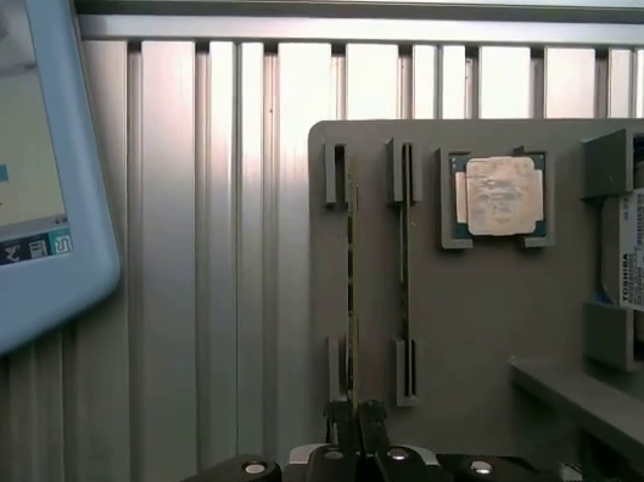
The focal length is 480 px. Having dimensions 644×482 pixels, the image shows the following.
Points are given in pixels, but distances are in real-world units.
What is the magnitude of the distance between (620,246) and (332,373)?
0.17 meters

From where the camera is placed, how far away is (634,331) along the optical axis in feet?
0.80

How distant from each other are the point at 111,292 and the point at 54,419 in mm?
95

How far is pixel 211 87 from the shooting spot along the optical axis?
28.6cm

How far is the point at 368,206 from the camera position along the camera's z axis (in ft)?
0.92

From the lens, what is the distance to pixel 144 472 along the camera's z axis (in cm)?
28.0

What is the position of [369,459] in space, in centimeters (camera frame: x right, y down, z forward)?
(1.1, 5.0, 10.8)

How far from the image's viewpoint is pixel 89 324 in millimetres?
280

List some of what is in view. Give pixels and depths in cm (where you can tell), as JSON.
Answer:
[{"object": "ram", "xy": [351, 264]}, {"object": "gray tray", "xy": [474, 313], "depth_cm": 27.8}]

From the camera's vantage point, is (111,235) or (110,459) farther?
(110,459)

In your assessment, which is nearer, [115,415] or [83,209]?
[83,209]

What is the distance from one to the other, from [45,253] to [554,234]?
0.902 ft

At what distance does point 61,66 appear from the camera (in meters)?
0.25

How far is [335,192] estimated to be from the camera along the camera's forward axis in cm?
27.1

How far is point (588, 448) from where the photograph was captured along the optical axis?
0.898ft

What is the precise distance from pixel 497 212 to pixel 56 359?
0.27 metres

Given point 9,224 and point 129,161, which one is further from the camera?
point 129,161

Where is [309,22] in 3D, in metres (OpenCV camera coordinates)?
(-0.007, -0.129, 0.287)
